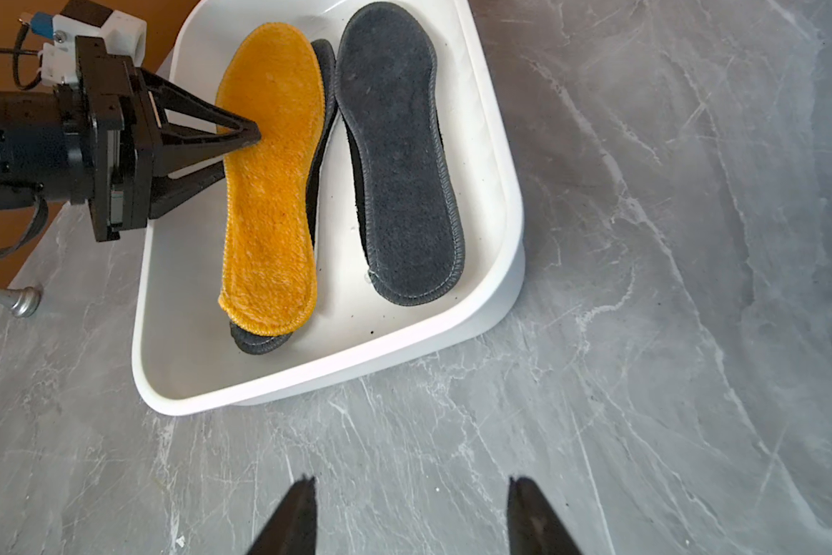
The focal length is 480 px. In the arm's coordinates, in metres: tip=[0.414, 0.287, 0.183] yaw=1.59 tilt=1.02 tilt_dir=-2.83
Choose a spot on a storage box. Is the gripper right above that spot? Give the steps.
Storage box: pixel (335, 362)
Spot straight below the gripper: (563, 510)
Offset right in the image ≈ -0.087 m
Offset up in the image ≈ 0.057 m
Image right, in the arm's axes = (cos(yaw), sin(yaw)) = (cos(1.59), sin(1.59)) = (-0.019, 1.000)
Image up, in the arm's axes = (-sin(yaw), cos(yaw)) = (-1.000, -0.019)
Move = offset right * image right + offset up * image up = -0.087 * (-0.019, 1.000) + 0.057 * (-1.000, -0.019) = (-0.055, -0.088) m
Target = tip + move = (0.414, 0.287) + (-0.055, -0.088) = (0.359, 0.199) m
Distance to move = sqrt((-0.055)^2 + (-0.088)^2) = 0.104 m
Lined up (within 0.02 m)? 0.104 >= 0.02, so no
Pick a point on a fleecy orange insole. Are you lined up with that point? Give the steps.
Fleecy orange insole: pixel (270, 169)
Spot straight below the gripper: (563, 510)
Offset right in the image ≈ -0.168 m
Offset up in the image ≈ 0.198 m
Image right, in the arm's axes = (cos(yaw), sin(yaw)) = (cos(1.59), sin(1.59)) = (-0.019, 1.000)
Image up, in the arm's axes = (-sin(yaw), cos(yaw)) = (-1.000, -0.019)
Move = offset right * image right + offset up * image up = -0.168 * (-0.019, 1.000) + 0.198 * (-1.000, -0.019) = (-0.195, -0.172) m
Target = tip + move = (0.414, 0.287) + (-0.195, -0.172) = (0.219, 0.115) m
Distance to move = sqrt((-0.195)^2 + (-0.172)^2) = 0.260 m
Lined up (within 0.02 m)? 0.260 >= 0.02, so no
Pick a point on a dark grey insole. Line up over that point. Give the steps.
Dark grey insole: pixel (259, 340)
Spot straight below the gripper: (563, 510)
Offset right in the image ≈ -0.182 m
Offset up in the image ≈ 0.092 m
Image right, in the arm's axes = (cos(yaw), sin(yaw)) = (cos(1.59), sin(1.59)) = (-0.019, 1.000)
Image up, in the arm's axes = (-sin(yaw), cos(yaw)) = (-1.000, -0.019)
Move = offset right * image right + offset up * image up = -0.182 * (-0.019, 1.000) + 0.092 * (-1.000, -0.019) = (-0.089, -0.184) m
Target = tip + move = (0.414, 0.287) + (-0.089, -0.184) = (0.325, 0.103) m
Distance to move = sqrt((-0.089)^2 + (-0.184)^2) = 0.204 m
Lined up before the move (within 0.02 m)? 0.204 >= 0.02, so no
